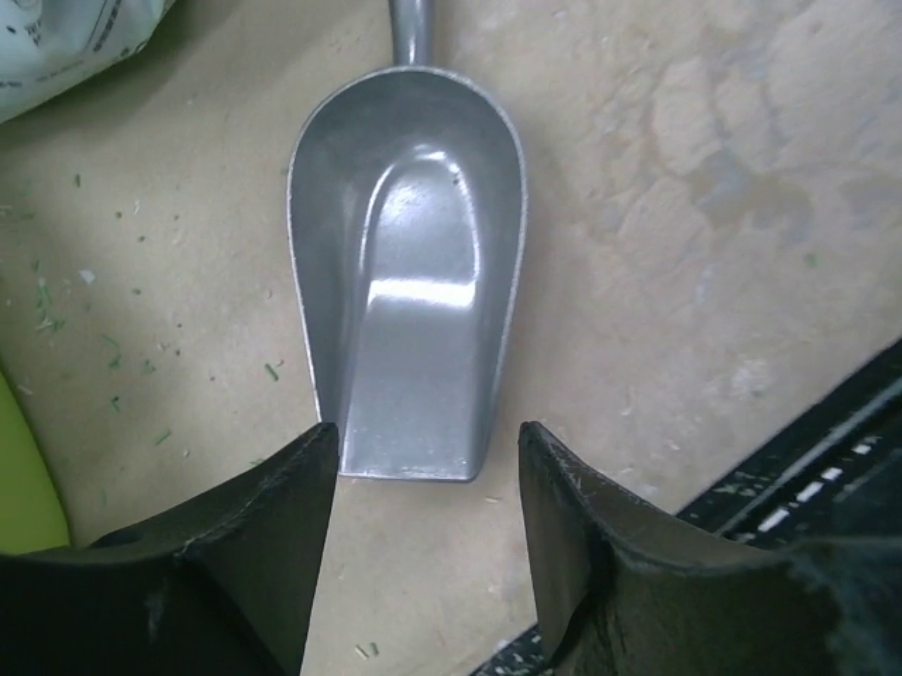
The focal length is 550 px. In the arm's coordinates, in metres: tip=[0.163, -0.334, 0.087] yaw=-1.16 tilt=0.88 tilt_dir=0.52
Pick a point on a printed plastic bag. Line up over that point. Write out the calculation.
Printed plastic bag: pixel (58, 42)
Going straight down, the gripper lands at: (453, 417)
Error right in the image ≈ -0.103 m
Error up in the image ≈ 0.109 m
Image right, in the arm's axes = (cos(yaw), sin(yaw)) = (cos(-1.16), sin(-1.16)) = (0.399, -0.917)
Image up, in the arm's axes = (-sin(yaw), cos(yaw)) = (0.917, 0.399)
Move = error right × image right + error up × image up = -0.103 × (0.399, -0.917) + 0.109 × (0.917, 0.399) = (0.059, 0.138) m
Target = tip + move = (0.163, -0.334) + (0.059, 0.138) = (0.222, -0.196) m
Distance to move = √(0.059² + 0.138²) = 0.150 m
Already lined up (within 0.02 m)? 0.150 ≥ 0.02, so no
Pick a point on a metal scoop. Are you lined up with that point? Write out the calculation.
Metal scoop: pixel (409, 183)
Going straight down, the gripper lands at: (453, 417)
Error right in the image ≈ -0.019 m
Error up in the image ≈ 0.092 m
Image right, in the arm's axes = (cos(yaw), sin(yaw)) = (cos(-1.16), sin(-1.16)) = (0.399, -0.917)
Image up, in the arm's axes = (-sin(yaw), cos(yaw)) = (0.917, 0.399)
Move = error right × image right + error up × image up = -0.019 × (0.399, -0.917) + 0.092 × (0.917, 0.399) = (0.077, 0.054) m
Target = tip + move = (0.163, -0.334) + (0.077, 0.054) = (0.240, -0.280) m
Distance to move = √(0.077² + 0.054²) = 0.094 m
Lined up (within 0.02 m)? 0.094 ≥ 0.02, so no
